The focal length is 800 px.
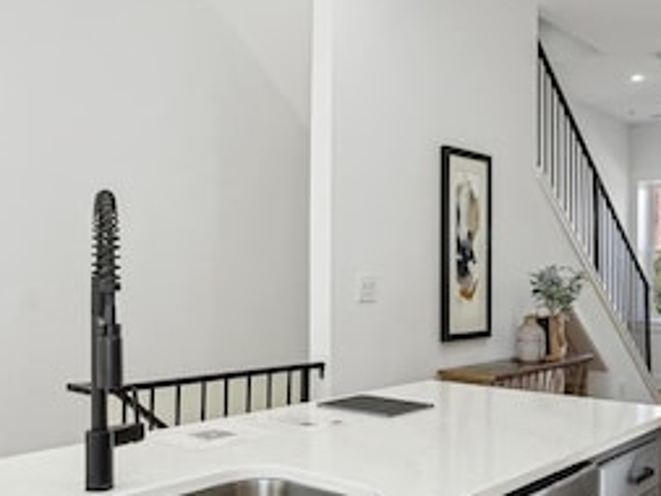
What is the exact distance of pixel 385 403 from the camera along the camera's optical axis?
2.47m

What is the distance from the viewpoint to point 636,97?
7462 millimetres

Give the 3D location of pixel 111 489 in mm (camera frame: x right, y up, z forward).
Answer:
(-405, -453, 1523)

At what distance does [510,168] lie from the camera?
448 centimetres

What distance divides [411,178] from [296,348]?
4.85 ft

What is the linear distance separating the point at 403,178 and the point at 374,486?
2.37 metres

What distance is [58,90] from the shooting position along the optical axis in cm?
368

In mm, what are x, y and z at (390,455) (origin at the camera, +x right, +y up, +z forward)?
(140, -467, 1787)

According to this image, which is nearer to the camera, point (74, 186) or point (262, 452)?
point (262, 452)

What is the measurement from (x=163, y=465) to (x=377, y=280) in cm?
201

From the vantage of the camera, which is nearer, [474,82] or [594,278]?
[474,82]

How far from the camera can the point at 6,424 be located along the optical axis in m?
3.46

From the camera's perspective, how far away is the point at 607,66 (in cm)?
633

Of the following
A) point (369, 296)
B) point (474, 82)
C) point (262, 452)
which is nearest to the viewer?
point (262, 452)

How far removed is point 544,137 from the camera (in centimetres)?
530

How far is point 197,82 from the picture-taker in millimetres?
4229

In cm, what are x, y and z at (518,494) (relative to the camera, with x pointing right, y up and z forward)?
(40, -52, 166)

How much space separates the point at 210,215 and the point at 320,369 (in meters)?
1.27

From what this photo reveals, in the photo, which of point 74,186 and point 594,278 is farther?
point 594,278

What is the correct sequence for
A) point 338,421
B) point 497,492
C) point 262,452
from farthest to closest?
point 338,421
point 262,452
point 497,492

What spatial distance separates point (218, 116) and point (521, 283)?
192 cm

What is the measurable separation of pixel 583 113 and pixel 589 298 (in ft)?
11.2

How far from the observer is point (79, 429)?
147 inches
